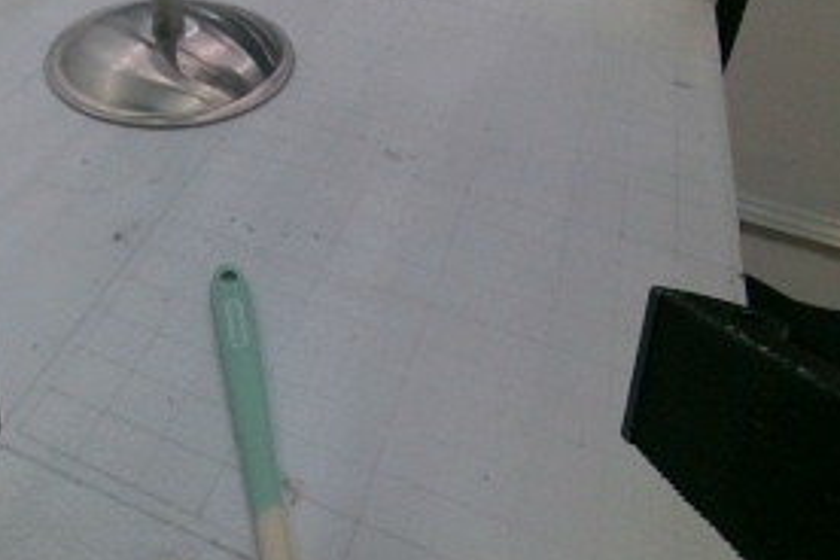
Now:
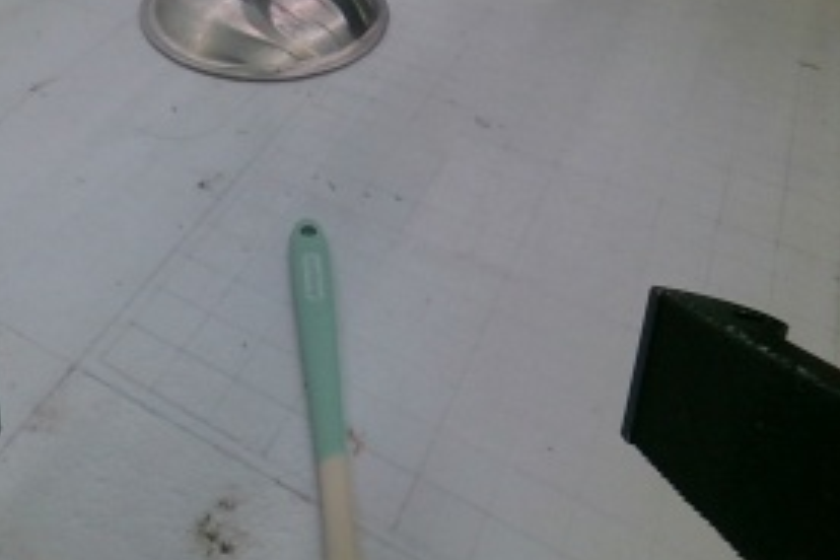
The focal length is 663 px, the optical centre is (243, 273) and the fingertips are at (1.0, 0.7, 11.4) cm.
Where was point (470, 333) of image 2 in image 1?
[398, 366]
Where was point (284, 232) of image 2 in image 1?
[205, 279]
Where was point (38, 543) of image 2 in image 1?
out of view
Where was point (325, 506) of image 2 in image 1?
out of view
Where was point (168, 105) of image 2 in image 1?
[79, 157]
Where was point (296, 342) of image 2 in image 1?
[224, 392]
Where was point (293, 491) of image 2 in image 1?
[231, 552]
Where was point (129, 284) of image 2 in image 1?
[46, 346]
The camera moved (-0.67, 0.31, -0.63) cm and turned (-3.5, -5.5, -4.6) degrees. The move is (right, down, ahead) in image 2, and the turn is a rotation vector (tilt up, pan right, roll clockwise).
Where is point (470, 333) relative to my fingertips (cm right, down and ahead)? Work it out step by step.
In image 1: (398, 366)
Lens distortion: small, but the shift is too small to rely on once the turn is undone
Estimated depth ≈ 25.4 cm
Right of the camera = (x - centre x) × depth / focal length = (470 - 243) × 25.4 / 663 = 8.7 cm
Down from the camera = (y - centre y) × depth / focal length = (333 - 273) × 25.4 / 663 = 2.3 cm
From the fingertips = (right, down, depth) - fingertips = (8.7, 2.3, 25.4) - (1.0, 0.7, 11.4) = (7.7, 1.6, 14.0) cm
Is that point where the fingertips would close? no
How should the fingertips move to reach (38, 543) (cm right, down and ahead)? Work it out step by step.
In image 1: out of view, so can't triangulate
Estimated depth ≈ 20.6 cm
Right of the camera = (x - centre x) × depth / focal length = (38 - 243) × 20.6 / 663 = -6.4 cm
Down from the camera = (y - centre y) × depth / focal length = (543 - 273) × 20.6 / 663 = 8.4 cm
From the fingertips = (right, down, depth) - fingertips = (-6.4, 8.4, 20.6) - (1.0, 0.7, 11.4) = (-7.4, 7.7, 9.2) cm
Is that point where the fingertips would close? no
